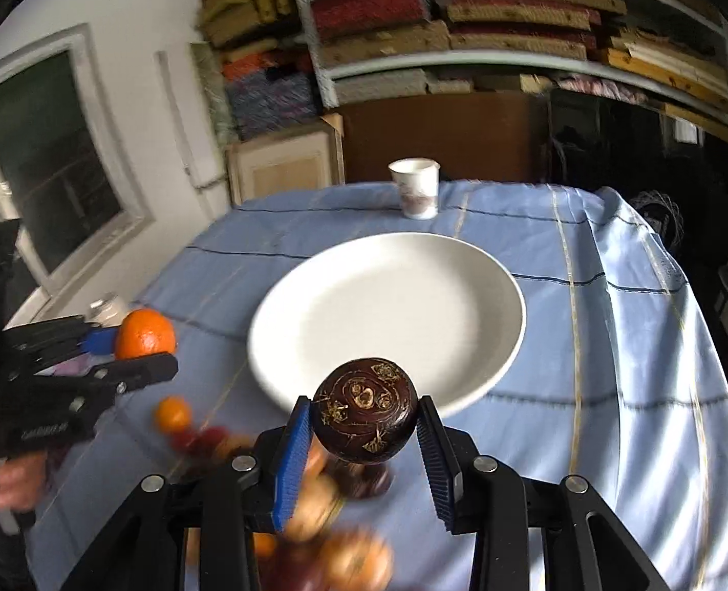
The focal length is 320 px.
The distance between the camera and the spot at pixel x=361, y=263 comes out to 0.38m.
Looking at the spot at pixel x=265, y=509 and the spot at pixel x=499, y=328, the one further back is the spot at pixel x=499, y=328.
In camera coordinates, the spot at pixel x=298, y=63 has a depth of 1.31m.
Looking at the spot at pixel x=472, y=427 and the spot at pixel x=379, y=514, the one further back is the spot at pixel x=472, y=427.
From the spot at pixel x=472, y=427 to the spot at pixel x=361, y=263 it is 0.23m.
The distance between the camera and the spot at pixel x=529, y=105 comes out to 0.91m.
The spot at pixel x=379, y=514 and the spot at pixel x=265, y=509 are 0.16m apart.
